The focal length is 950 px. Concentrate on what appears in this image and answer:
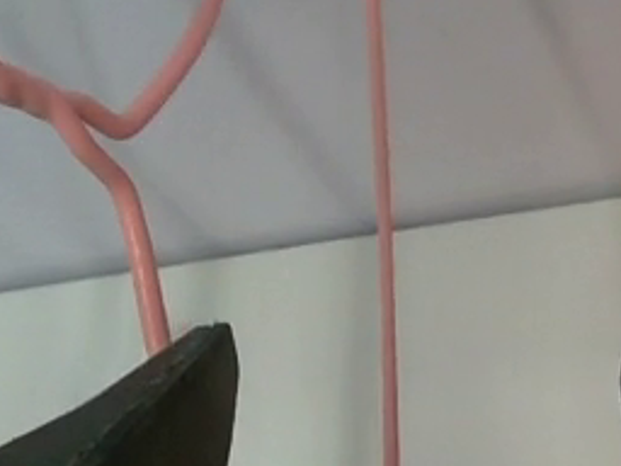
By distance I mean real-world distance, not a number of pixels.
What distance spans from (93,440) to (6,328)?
652 mm

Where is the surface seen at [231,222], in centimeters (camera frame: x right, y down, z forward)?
(-4.7, -0.5, 61.4)

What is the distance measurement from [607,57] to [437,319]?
0.237 meters

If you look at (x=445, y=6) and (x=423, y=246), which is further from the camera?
(x=423, y=246)

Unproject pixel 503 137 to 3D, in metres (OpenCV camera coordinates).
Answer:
(0.104, -0.050, 0.506)

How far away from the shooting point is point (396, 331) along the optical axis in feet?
2.115

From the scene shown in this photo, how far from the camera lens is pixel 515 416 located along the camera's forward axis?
0.622m

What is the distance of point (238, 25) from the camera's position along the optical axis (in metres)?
0.460

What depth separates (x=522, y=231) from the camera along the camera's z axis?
60.7 centimetres

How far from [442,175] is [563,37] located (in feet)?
0.383

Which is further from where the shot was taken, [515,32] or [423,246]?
[423,246]

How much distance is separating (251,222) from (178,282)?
99 mm

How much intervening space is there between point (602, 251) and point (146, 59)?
29.6cm

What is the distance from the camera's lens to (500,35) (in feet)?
1.467

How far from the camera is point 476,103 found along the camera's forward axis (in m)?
0.486

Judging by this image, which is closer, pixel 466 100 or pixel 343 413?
pixel 466 100

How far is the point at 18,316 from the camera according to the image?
711 millimetres

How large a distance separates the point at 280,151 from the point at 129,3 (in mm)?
126

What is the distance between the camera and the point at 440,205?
21.93 inches

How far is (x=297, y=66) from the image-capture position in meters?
0.481

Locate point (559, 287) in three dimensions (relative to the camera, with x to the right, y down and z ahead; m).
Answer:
(0.162, 0.036, 0.602)
